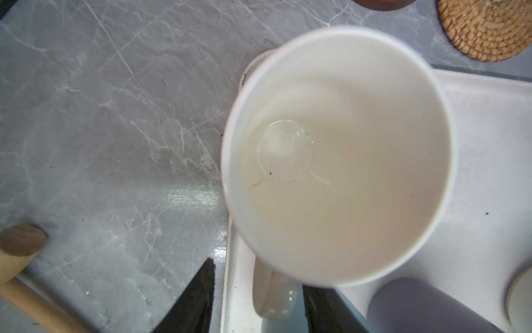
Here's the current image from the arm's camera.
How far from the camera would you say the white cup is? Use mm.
72 mm
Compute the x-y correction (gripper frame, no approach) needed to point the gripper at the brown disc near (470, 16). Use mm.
185 mm right and 121 mm up
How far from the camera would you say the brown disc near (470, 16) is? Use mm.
161 mm
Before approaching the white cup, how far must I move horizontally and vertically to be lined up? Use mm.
40 mm right and 24 mm up
